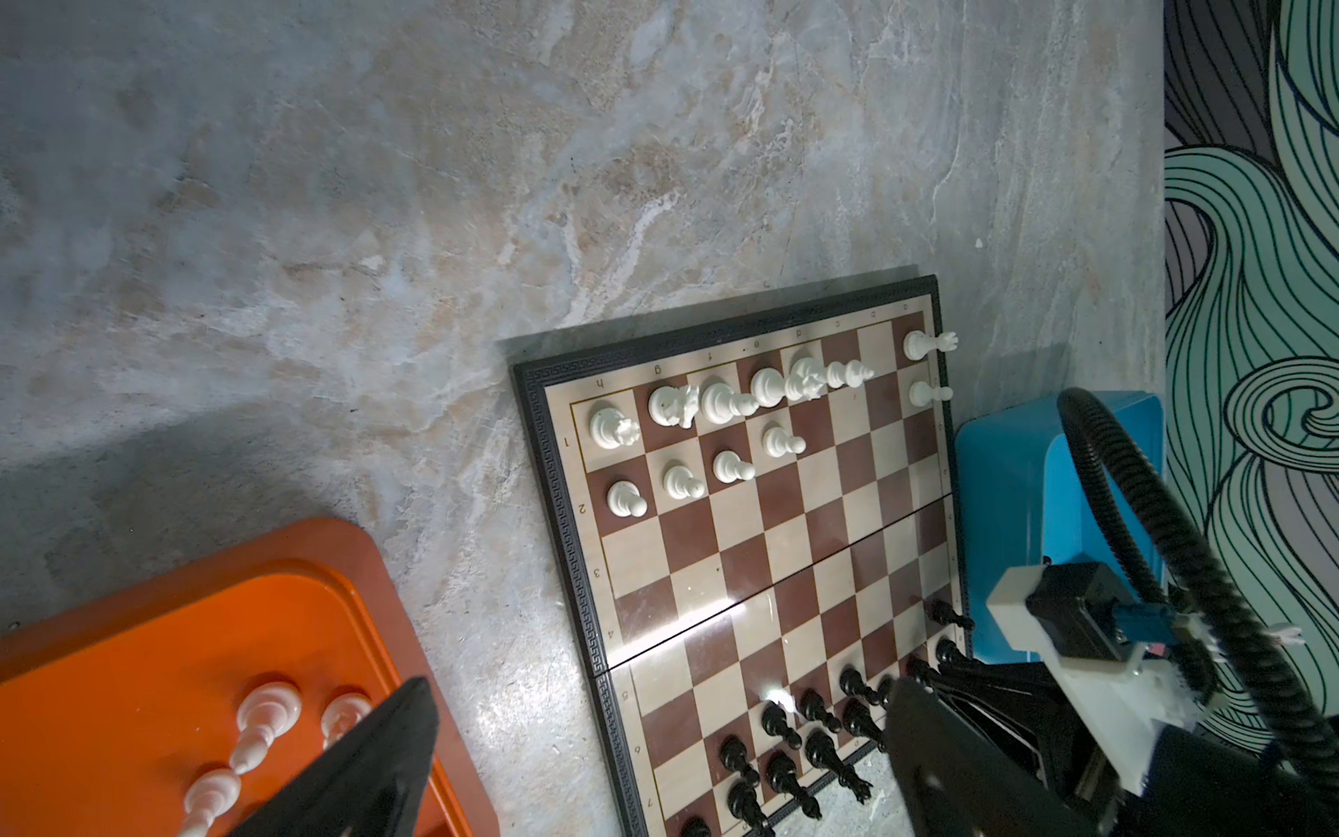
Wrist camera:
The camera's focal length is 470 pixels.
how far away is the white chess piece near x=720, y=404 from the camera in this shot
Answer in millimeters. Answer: about 239 mm
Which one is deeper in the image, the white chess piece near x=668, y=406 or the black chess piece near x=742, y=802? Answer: the black chess piece
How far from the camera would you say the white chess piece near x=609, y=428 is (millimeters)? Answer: about 214 mm
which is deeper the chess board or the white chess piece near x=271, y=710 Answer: the chess board
